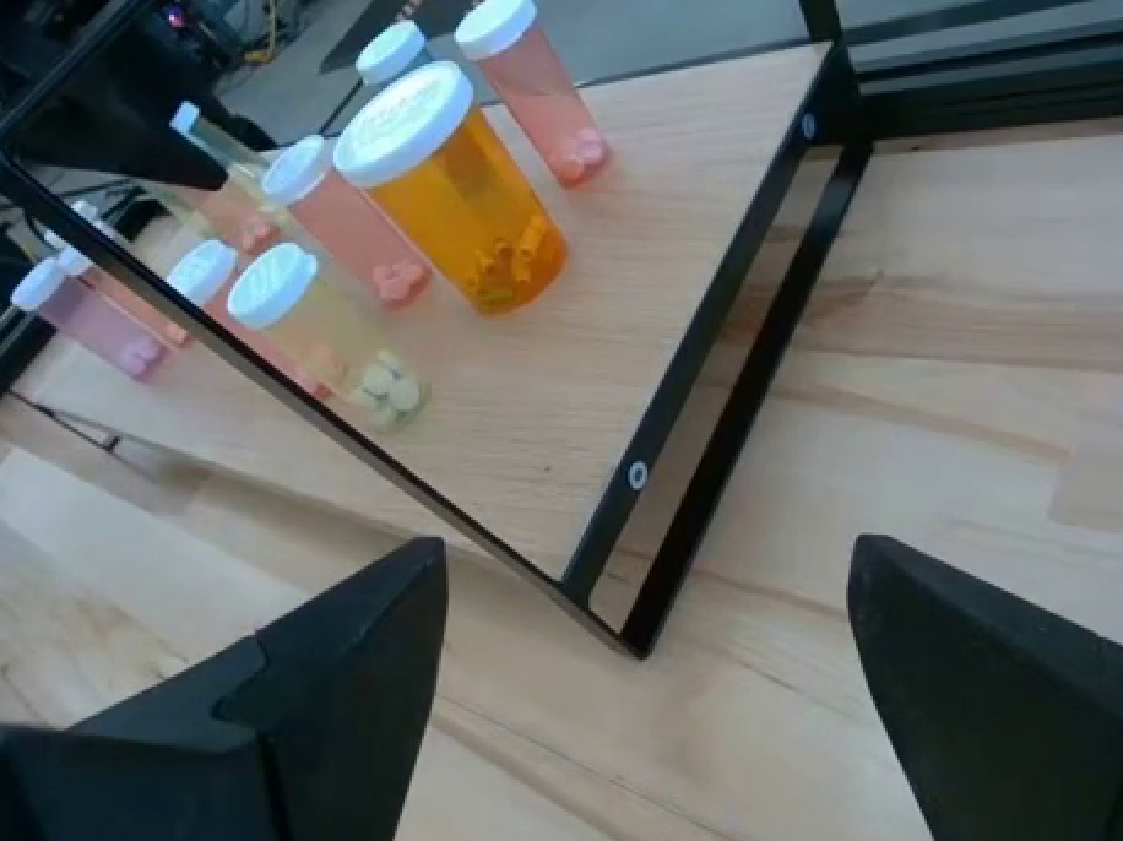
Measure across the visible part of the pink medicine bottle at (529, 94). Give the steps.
Real size ≈ 2.0 cm
Opposite edges: (509, 108), (566, 70)
Apparent size = sqrt((566 - 509)^2 + (108 - 70)^2) = 69 px
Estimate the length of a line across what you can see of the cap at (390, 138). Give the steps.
Real size ≈ 4.0 cm
Opposite edges: (349, 180), (460, 69)
Apparent size = sqrt((460 - 349)^2 + (180 - 69)^2) = 157 px
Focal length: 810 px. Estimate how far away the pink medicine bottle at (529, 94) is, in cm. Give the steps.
Distance from the camera = focal length * real size / apparent size = 810 * 2.0 / 69 = 23.5 cm
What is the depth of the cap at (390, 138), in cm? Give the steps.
Distance from the camera = focal length * real size / apparent size = 810 * 4.0 / 157 = 20.6 cm
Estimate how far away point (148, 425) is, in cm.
33.0
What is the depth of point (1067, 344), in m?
0.206
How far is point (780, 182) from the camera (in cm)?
21.5
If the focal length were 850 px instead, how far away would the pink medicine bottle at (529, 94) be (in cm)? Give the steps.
Distance from the camera = focal length * real size / apparent size = 850 * 2.0 / 69 = 24.6 cm
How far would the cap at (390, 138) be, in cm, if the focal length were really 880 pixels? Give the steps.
Distance from the camera = focal length * real size / apparent size = 880 * 4.0 / 157 = 22.4 cm
